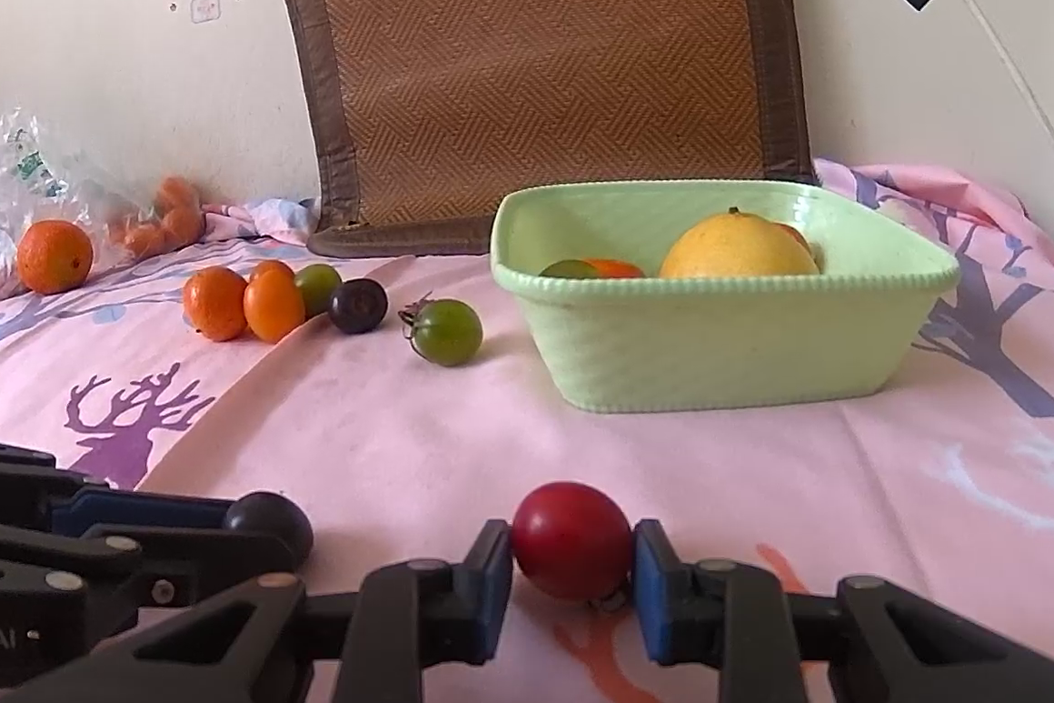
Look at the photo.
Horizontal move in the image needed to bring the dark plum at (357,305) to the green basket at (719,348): right.
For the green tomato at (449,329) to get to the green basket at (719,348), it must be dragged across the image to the right.
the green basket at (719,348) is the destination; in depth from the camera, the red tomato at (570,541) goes farther
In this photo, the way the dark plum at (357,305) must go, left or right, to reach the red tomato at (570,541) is right.
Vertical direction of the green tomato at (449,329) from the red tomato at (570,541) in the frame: up
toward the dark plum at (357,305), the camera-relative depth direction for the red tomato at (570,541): farther
